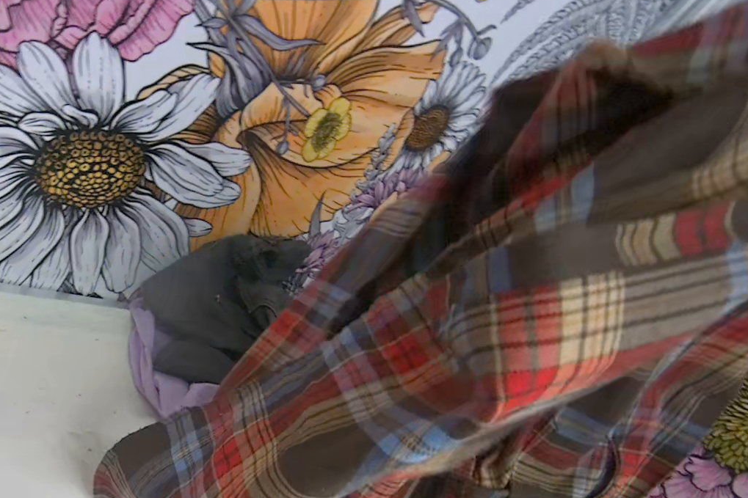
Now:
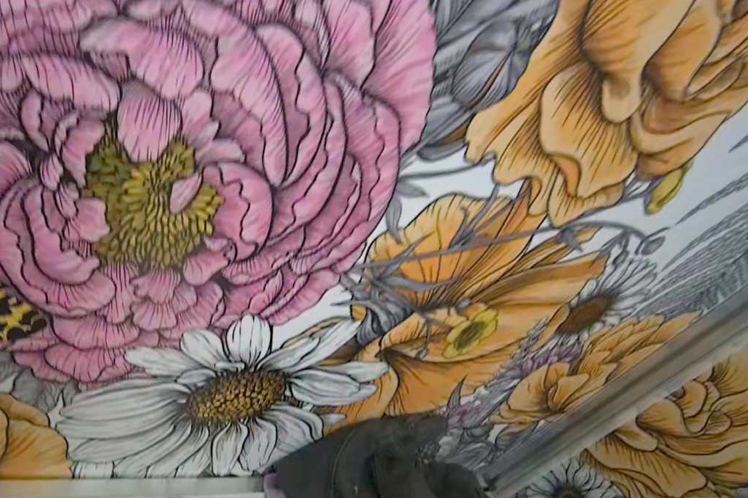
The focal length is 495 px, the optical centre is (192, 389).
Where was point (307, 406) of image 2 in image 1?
[170, 202]
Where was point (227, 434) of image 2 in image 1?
[85, 228]
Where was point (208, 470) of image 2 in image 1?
[69, 283]
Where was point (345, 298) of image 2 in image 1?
[201, 38]
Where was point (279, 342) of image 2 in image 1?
[133, 90]
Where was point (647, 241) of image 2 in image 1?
[477, 40]
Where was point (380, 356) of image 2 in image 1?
[241, 140]
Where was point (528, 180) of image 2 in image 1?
out of view
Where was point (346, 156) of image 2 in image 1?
out of view
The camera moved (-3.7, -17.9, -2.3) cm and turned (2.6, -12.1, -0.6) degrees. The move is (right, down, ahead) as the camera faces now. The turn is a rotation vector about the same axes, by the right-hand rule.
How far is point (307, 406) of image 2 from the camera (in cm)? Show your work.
Same point in image 1: (170, 202)
Lens distortion: small, but non-square pixels can throw off triangulation
Depth ≈ 54.7 cm
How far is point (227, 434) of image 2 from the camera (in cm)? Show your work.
Same point in image 1: (85, 228)
Lens distortion: small, but non-square pixels can throw off triangulation
Depth ≈ 55.0 cm
